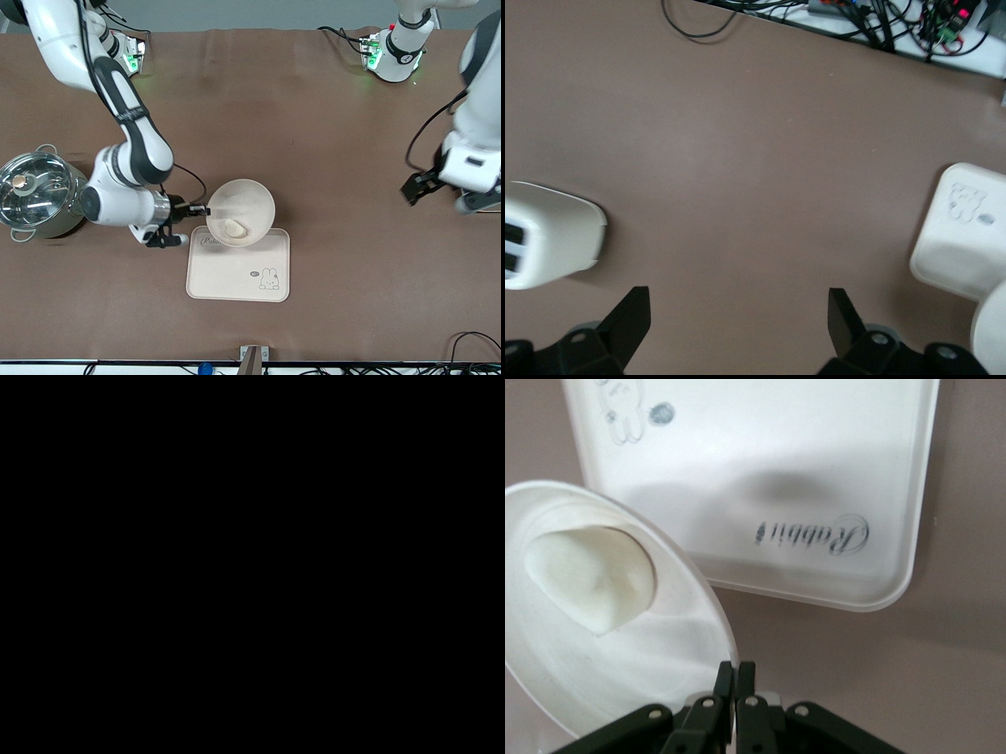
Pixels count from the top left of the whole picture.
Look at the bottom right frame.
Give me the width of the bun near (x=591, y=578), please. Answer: Roughly 6.1 cm.
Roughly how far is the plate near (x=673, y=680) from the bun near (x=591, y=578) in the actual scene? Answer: Roughly 9.4 cm.
